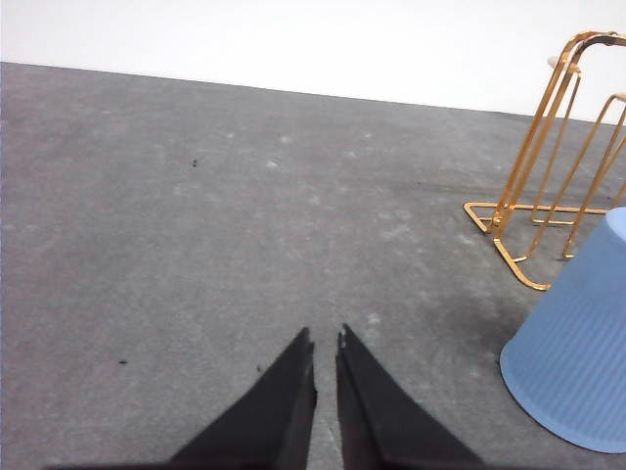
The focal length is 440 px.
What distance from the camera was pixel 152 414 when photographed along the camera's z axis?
22.0 cm

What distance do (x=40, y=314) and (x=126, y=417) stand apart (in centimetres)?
9.5

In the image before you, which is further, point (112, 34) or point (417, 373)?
point (112, 34)

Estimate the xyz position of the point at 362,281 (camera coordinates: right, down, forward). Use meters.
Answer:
(0.027, 0.035, 0.332)

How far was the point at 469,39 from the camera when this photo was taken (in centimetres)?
69.3

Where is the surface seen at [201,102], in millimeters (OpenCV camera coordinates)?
(-171, -182, 613)

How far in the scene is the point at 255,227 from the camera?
0.372 meters

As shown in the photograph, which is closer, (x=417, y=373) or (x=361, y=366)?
(x=361, y=366)

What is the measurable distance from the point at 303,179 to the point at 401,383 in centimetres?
25.5

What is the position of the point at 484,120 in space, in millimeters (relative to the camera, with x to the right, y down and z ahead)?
(255, -182, 715)

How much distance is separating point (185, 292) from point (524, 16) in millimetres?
665

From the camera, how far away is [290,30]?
26.23 inches

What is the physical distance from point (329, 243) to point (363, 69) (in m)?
0.435

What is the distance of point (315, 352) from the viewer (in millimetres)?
268

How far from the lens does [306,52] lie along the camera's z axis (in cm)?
68.4

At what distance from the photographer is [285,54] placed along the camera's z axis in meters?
0.684

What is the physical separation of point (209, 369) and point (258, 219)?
0.530ft

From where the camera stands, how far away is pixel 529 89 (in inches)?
29.35

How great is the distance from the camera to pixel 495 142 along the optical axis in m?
0.636

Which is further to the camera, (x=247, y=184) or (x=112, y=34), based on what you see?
(x=112, y=34)

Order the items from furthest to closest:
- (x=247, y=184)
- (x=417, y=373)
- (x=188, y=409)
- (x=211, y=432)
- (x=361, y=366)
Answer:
(x=247, y=184) → (x=417, y=373) → (x=188, y=409) → (x=361, y=366) → (x=211, y=432)

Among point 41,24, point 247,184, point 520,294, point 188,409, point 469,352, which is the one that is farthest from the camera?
point 41,24

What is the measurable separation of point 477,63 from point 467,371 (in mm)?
589
